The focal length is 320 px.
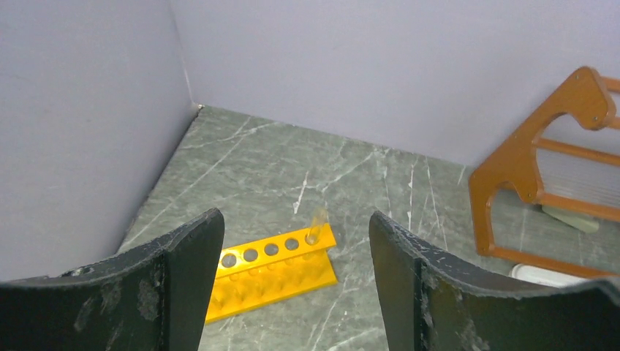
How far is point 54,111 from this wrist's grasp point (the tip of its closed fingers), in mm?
405

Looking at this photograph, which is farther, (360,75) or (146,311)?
(360,75)

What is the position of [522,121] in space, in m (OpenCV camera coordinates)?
(0.407, -0.106, 0.597)

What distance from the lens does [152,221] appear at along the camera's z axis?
57.7cm

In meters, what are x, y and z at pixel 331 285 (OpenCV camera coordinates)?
(0.039, 0.186, 0.544)

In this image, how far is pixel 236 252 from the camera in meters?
0.467

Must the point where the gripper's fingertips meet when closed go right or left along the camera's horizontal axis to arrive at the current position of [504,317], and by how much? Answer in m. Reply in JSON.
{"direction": "right", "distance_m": 0.037}

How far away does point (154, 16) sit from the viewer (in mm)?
539

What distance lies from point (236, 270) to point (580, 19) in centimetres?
60.3

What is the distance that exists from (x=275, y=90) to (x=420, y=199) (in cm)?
38.4

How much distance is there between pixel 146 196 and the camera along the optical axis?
0.638 m

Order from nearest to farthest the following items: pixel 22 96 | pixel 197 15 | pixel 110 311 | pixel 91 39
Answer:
pixel 110 311 < pixel 22 96 < pixel 91 39 < pixel 197 15

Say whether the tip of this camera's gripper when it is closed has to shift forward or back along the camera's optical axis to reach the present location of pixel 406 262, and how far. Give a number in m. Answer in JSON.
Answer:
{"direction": "back", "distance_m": 0.056}

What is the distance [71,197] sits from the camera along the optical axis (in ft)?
1.456

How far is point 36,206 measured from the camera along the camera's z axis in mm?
392

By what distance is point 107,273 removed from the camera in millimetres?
71

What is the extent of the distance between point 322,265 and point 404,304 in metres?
0.467

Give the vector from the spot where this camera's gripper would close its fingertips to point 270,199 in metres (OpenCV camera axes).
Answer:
(-0.070, 0.026, 0.477)

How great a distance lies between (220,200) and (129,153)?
179mm

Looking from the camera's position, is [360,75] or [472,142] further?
[472,142]

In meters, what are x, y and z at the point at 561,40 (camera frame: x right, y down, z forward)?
(0.378, -0.205, 0.468)

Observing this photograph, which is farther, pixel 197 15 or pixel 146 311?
pixel 197 15

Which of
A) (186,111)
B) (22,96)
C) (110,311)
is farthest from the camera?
(186,111)

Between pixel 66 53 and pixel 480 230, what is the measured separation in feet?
2.376

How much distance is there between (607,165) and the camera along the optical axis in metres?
0.570

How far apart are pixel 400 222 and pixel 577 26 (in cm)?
40.8

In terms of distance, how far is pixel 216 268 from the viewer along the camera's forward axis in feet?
0.440
